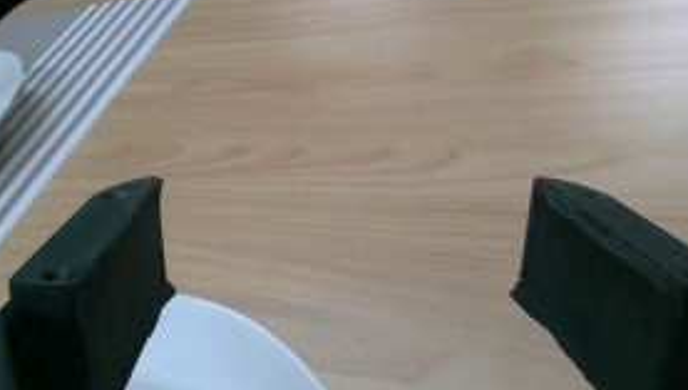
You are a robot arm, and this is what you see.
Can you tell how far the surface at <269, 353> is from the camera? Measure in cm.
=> about 15.8 centimetres
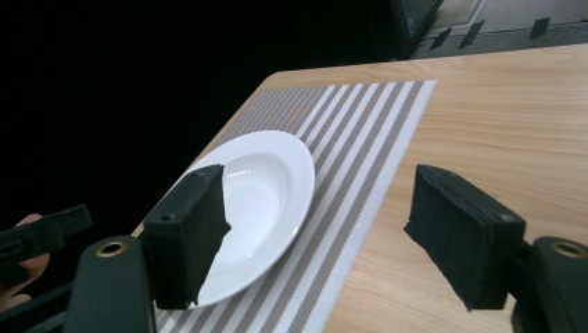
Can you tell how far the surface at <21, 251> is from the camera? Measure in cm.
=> about 20.5 centimetres
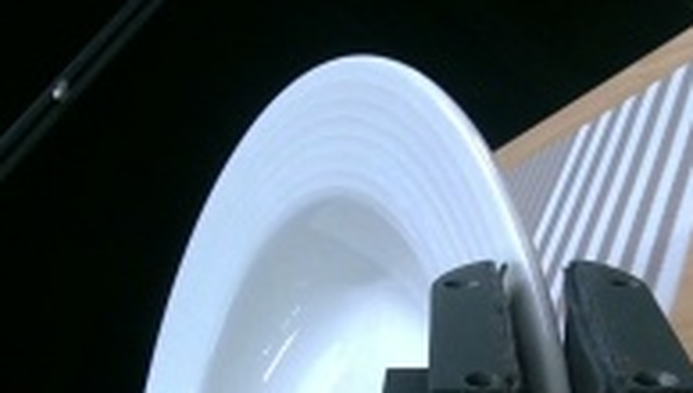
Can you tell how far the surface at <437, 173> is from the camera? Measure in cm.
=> about 13.5 centimetres
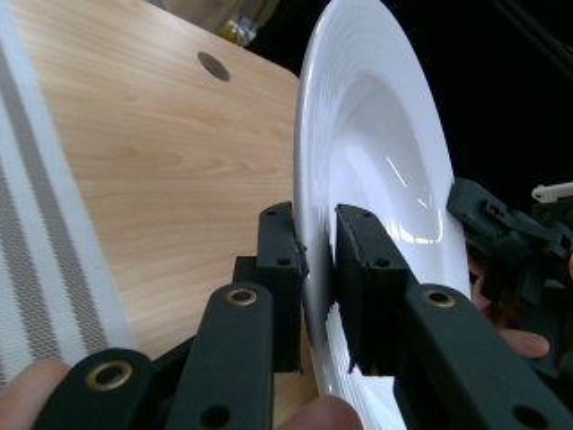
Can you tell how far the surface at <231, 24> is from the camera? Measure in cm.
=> about 195.6 centimetres
